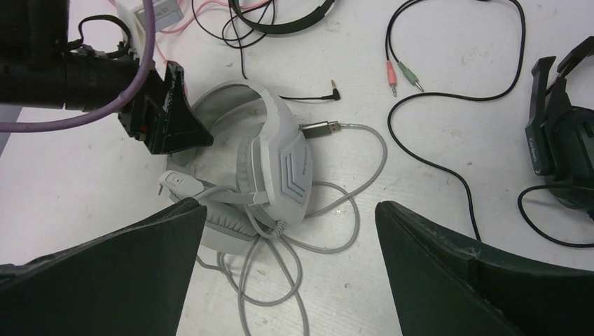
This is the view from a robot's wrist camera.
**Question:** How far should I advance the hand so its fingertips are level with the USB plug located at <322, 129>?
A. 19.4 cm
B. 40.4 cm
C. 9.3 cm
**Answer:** A

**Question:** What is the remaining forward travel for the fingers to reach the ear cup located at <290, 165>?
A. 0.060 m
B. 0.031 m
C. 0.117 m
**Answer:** C

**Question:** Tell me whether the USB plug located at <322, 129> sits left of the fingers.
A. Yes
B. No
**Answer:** B

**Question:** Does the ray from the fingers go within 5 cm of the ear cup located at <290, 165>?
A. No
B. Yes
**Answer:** A

